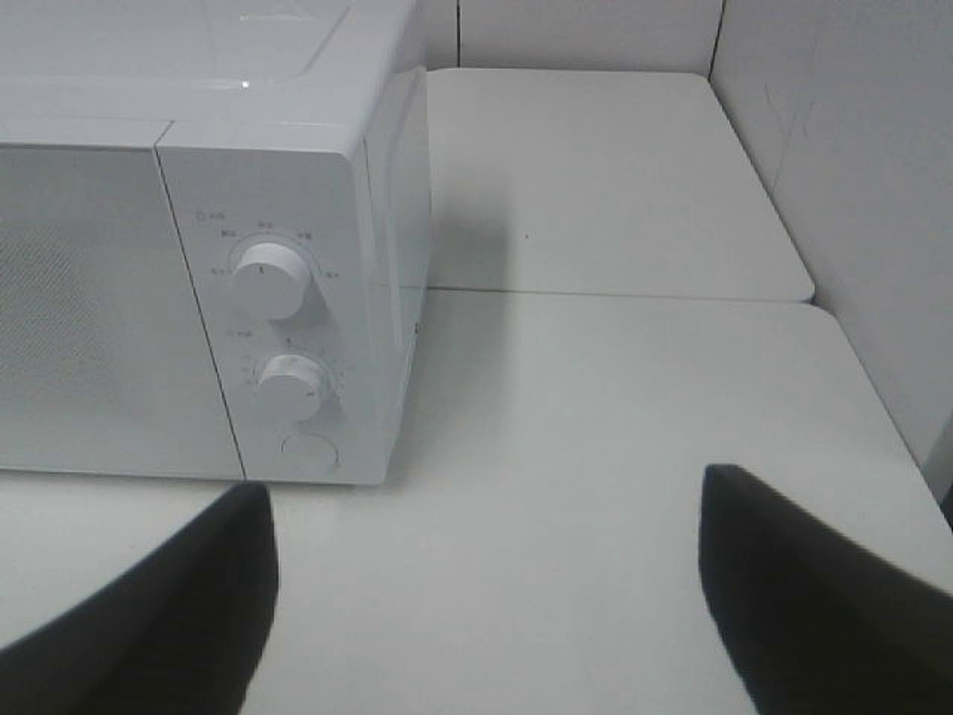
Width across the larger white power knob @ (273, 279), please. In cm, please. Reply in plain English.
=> Somewhere near 3 centimetres.
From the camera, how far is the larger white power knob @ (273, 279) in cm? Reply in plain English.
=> 37 centimetres, roughly.
